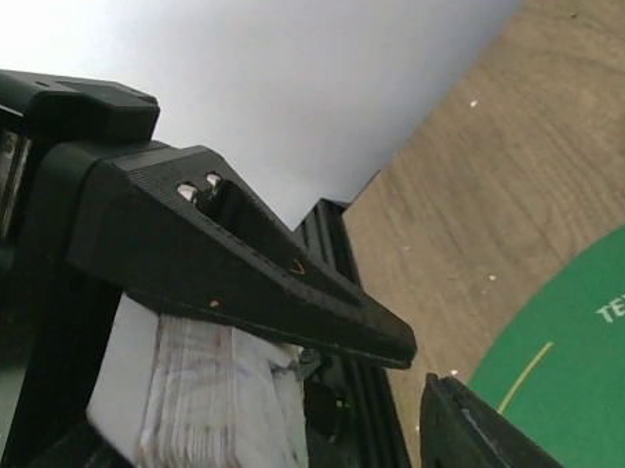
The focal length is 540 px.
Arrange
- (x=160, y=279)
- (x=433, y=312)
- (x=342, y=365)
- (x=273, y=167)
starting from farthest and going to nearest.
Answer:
(x=273, y=167), (x=342, y=365), (x=433, y=312), (x=160, y=279)

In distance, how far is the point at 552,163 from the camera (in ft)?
1.372

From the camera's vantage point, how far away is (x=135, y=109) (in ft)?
0.401

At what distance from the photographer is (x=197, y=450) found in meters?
0.068

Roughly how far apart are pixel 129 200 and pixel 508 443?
0.071 metres

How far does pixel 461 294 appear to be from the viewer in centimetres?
44.9

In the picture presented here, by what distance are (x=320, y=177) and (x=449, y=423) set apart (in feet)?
2.132

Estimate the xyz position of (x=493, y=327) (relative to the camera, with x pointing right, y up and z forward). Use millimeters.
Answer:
(135, -70, 409)

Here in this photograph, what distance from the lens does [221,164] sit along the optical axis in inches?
5.79

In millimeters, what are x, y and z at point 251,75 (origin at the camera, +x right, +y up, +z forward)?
(-70, 183, 612)

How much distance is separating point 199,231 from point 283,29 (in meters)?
0.530

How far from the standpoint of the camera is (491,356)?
39.9cm

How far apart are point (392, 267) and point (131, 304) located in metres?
0.456

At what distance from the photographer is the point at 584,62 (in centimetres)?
42.9

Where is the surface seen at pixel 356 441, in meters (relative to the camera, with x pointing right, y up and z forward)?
(0.038, -0.179, 0.474)

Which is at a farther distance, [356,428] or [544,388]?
[356,428]

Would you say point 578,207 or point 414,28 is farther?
point 414,28

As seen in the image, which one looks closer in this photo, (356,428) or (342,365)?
(356,428)

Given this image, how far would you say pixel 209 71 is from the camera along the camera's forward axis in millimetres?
601

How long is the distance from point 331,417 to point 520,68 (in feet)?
1.179

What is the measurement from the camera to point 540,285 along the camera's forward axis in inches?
15.27

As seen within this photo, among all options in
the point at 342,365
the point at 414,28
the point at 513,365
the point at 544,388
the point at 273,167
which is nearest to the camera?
the point at 544,388

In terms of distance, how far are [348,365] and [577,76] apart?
1.050 feet
